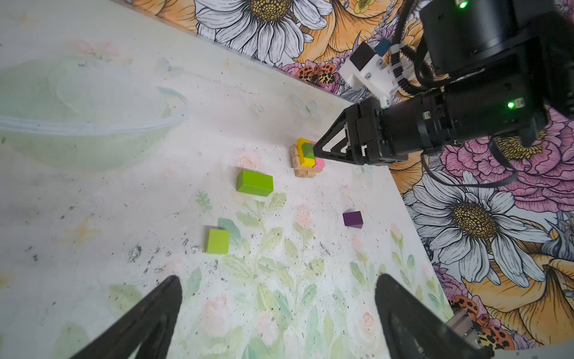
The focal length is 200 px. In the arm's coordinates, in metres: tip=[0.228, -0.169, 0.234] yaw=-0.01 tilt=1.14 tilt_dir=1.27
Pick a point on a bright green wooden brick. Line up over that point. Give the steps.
Bright green wooden brick: pixel (254, 183)
Spot straight below the gripper: (184, 308)
Gap right in the image ≈ 0.066 m
Gap up in the image ≈ 0.171 m
Image right, in the arm's axes = (cos(yaw), sin(yaw)) = (cos(-0.01), sin(-0.01)) = (1.000, -0.010)
Image up, in the arm's axes = (-sin(yaw), cos(yaw)) = (0.010, 1.000)
Move = gap right · image right + gap up · image up = 0.066 · (1.000, -0.010) + 0.171 · (0.010, 1.000) = (0.068, 0.170) m
Goal = tip + move = (0.228, -0.169) + (0.068, 0.170) = (0.296, 0.001) m
Length of the move = √(0.068² + 0.170²) = 0.183 m
Lined up before moving (within 0.02 m)? 0.183 ≥ 0.02, so no
